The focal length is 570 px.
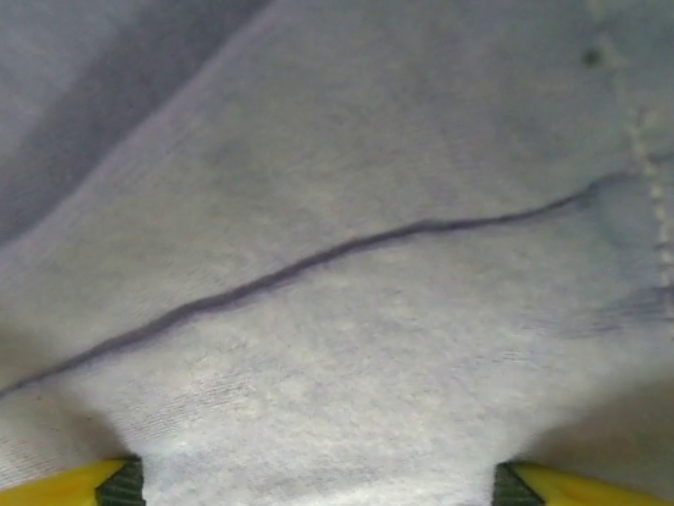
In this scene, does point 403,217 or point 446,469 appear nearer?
point 403,217

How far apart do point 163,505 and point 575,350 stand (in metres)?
0.080

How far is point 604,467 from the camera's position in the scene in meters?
0.090

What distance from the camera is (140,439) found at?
0.309ft

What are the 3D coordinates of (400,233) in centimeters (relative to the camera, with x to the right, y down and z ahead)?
(0.7, -0.2, 6.5)

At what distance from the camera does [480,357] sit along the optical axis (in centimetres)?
7.6

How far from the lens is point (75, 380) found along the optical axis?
87 millimetres

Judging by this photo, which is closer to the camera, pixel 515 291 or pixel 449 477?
pixel 515 291

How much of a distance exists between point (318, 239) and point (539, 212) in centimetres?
2.4

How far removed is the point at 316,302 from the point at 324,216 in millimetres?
14

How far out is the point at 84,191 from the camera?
0.210ft

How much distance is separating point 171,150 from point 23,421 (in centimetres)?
6.7

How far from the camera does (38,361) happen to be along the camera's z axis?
84 mm

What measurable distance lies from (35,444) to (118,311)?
0.147 feet

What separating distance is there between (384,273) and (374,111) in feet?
0.070

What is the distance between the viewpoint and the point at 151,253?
6.8 centimetres

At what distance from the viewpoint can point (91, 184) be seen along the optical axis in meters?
0.063

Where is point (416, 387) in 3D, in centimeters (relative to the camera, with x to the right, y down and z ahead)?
(1.1, 1.9, 8.1)

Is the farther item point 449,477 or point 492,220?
point 449,477

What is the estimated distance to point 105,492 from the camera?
7.6 centimetres

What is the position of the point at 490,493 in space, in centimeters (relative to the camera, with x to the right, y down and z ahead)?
(2.7, 4.3, 9.8)
